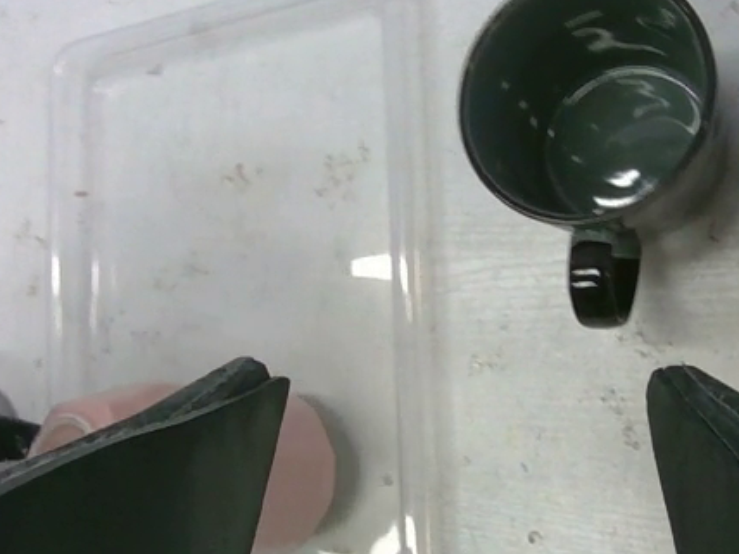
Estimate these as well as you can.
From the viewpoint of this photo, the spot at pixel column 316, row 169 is 40.7 cm away.
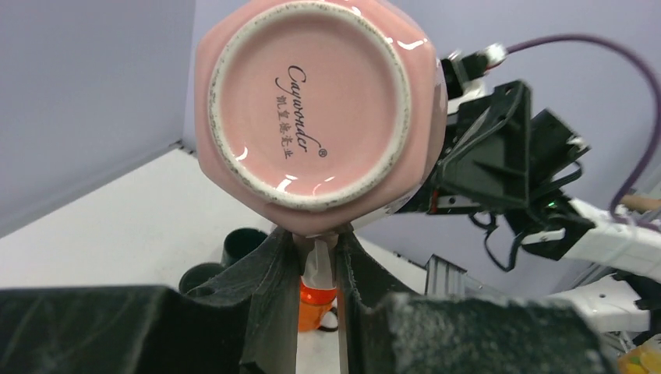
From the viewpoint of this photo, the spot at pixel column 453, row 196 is 29.6 cm away.
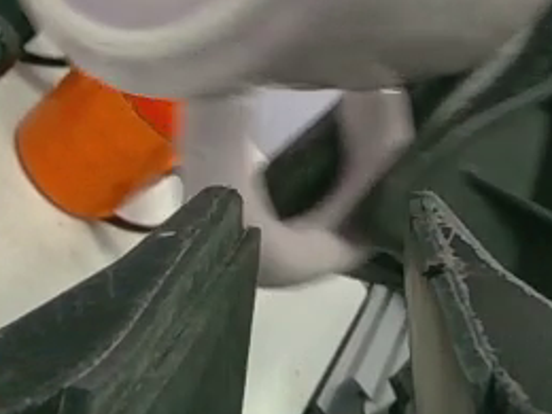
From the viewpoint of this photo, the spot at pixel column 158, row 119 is 55.3 cm away.
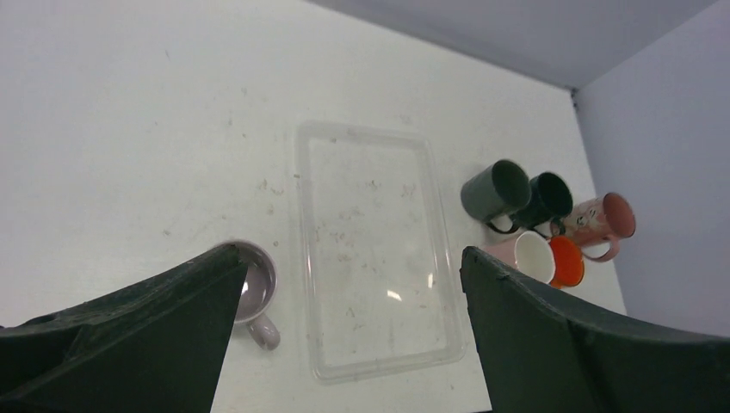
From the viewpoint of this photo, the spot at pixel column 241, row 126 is 55.0 cm away.
